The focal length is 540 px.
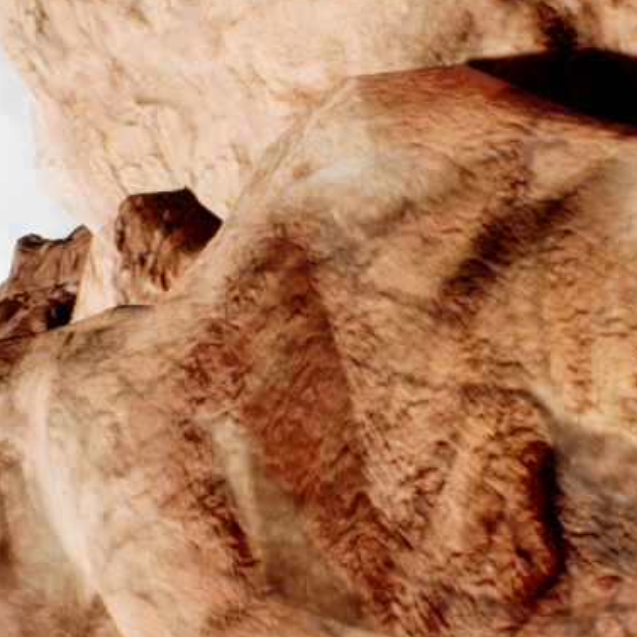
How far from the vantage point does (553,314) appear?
4654mm

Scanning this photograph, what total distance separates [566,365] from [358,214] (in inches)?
90.9

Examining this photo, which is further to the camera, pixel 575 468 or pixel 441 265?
pixel 441 265

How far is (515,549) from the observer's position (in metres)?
4.29

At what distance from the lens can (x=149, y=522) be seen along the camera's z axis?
5005 mm

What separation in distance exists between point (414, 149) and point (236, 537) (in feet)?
12.7

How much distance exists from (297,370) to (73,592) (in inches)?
186

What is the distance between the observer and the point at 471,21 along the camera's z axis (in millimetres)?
6067

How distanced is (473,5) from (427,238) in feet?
10.0

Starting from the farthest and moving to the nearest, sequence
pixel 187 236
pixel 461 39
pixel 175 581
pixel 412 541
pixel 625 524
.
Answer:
pixel 187 236 > pixel 461 39 > pixel 175 581 > pixel 412 541 > pixel 625 524

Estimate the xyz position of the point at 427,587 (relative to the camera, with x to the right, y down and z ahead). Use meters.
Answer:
(0.88, 2.16, 4.43)

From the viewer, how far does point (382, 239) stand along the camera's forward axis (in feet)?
17.1

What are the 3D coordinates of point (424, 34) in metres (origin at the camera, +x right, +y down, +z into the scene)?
(1.27, -3.40, 6.39)

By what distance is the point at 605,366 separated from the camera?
4336 mm

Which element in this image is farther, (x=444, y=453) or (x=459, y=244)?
(x=459, y=244)

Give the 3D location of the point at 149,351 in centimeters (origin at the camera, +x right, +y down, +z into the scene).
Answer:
(-172, 33, 556)

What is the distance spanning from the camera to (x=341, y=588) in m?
4.57

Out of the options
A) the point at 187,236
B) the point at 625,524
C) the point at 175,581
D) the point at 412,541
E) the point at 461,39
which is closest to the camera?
the point at 625,524

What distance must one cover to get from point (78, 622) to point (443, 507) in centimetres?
546

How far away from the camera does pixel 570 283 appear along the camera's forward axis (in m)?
4.67

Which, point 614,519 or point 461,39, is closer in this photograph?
point 614,519

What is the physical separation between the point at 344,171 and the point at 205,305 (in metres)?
1.99

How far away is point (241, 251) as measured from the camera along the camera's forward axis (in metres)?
5.59
